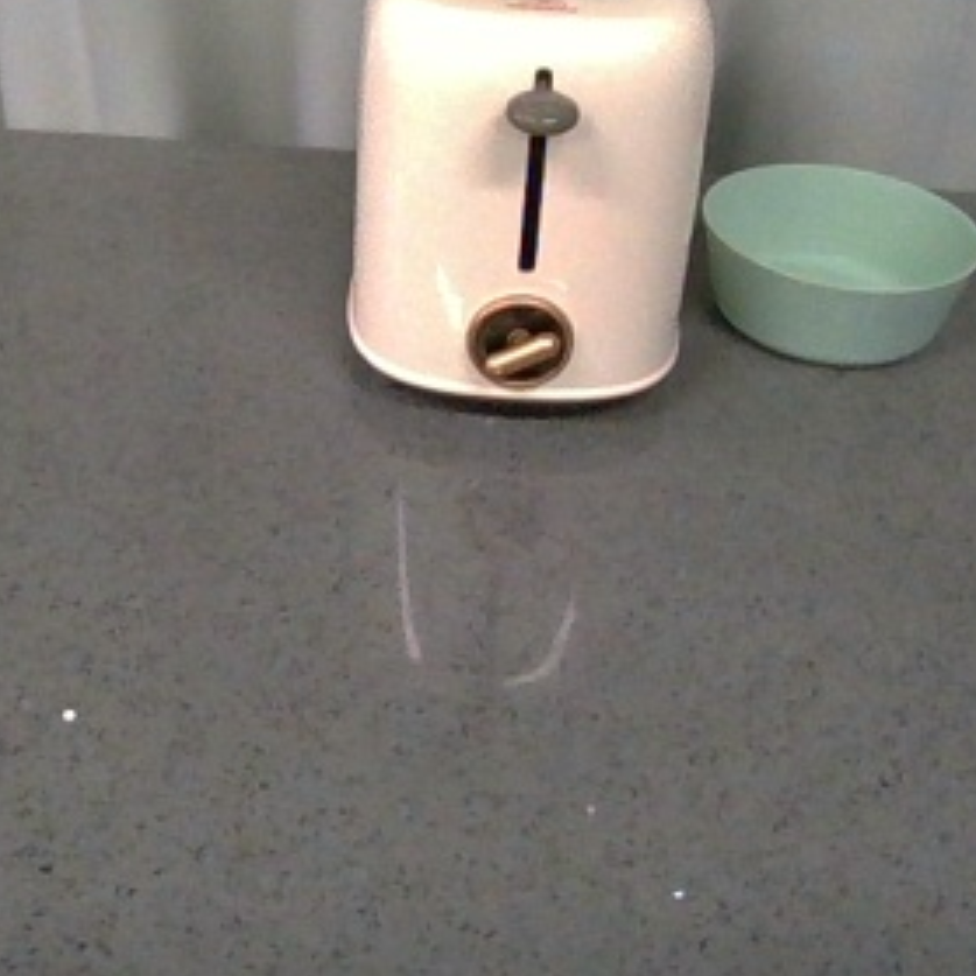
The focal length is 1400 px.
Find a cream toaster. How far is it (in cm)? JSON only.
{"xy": [536, 103], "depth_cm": 46.6}
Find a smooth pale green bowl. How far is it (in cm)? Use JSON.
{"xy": [830, 236], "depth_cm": 66.7}
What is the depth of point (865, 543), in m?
0.497
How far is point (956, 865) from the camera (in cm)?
37.9
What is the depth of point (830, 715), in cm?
42.6
